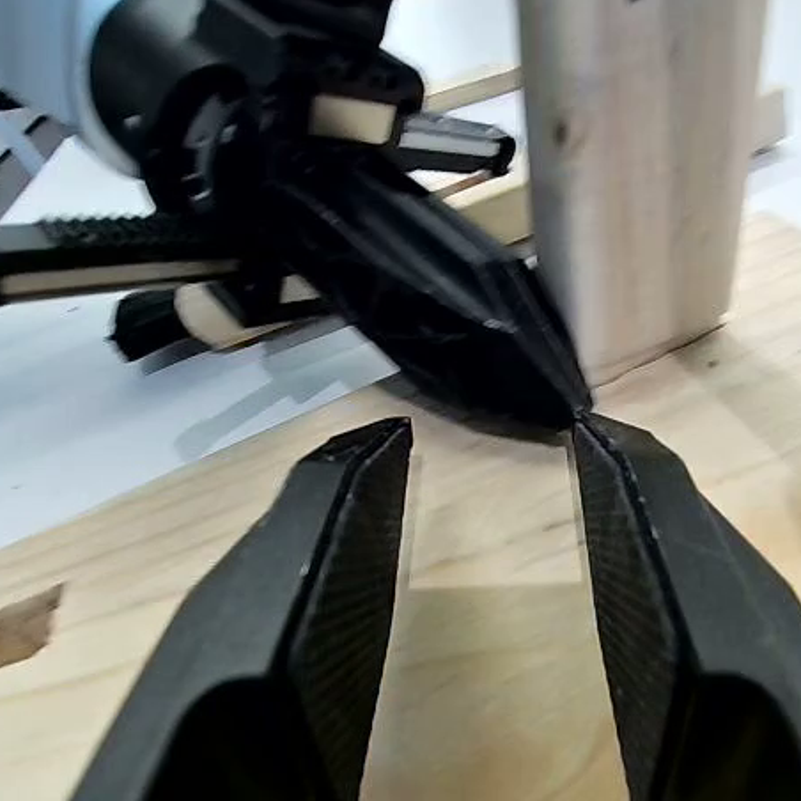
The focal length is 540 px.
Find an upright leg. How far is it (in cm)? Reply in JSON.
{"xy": [645, 147], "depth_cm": 9.9}
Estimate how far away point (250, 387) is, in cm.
17.8
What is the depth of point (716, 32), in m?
0.092
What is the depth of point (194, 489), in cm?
12.9
